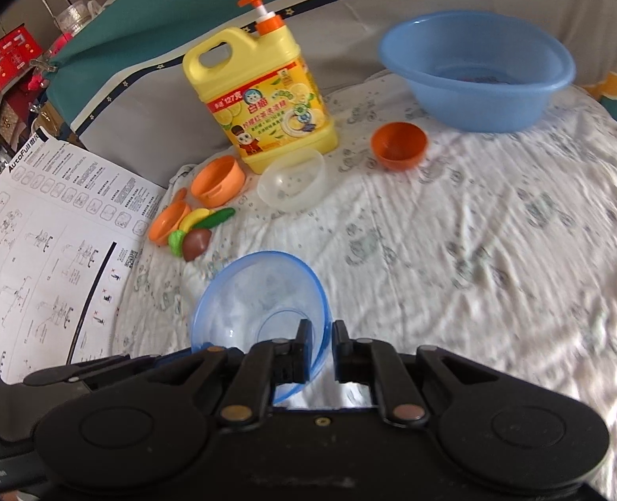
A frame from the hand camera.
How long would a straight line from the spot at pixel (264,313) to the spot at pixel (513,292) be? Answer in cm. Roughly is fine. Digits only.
20
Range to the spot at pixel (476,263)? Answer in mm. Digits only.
230
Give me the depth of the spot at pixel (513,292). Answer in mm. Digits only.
200
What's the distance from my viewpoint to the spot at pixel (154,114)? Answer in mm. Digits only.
529
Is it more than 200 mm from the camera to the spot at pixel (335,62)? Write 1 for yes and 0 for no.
1
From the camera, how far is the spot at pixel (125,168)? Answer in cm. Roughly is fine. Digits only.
65
